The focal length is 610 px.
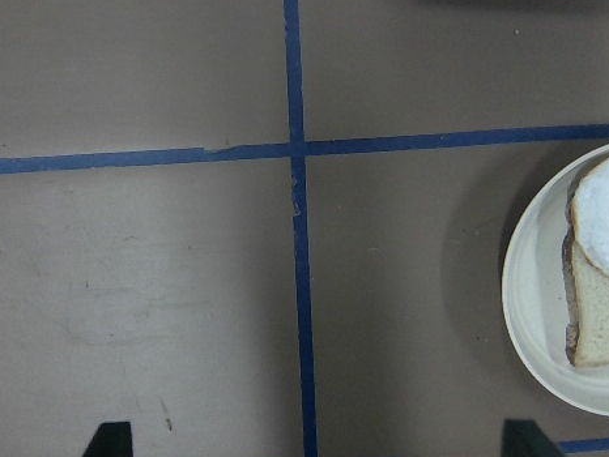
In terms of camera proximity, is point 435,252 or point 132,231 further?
point 435,252

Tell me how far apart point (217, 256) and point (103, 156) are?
10.4cm

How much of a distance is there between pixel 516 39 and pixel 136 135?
268 mm

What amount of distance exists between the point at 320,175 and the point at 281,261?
0.219ft

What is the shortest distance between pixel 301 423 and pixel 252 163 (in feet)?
0.640

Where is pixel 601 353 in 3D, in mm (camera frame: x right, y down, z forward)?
(211, 89, 447)

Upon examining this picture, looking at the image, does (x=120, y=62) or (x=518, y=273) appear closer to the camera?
(x=120, y=62)

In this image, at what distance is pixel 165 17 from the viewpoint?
0.394 meters

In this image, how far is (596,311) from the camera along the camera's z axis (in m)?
0.441

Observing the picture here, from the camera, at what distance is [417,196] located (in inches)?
17.07

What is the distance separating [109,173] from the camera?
1.330ft

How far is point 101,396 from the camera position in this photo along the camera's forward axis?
430 mm

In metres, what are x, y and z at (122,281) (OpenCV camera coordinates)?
(-0.128, 0.037, 0.418)

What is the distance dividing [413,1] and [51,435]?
1.303 ft

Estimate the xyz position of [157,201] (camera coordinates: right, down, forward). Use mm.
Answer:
(-101, -19, 413)

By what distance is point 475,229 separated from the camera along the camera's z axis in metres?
0.443

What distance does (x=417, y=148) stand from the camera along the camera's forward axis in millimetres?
428

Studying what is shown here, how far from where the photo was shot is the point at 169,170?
0.410 m

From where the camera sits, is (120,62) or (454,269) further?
(454,269)

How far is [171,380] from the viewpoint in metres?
0.434

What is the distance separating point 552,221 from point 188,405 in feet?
0.951
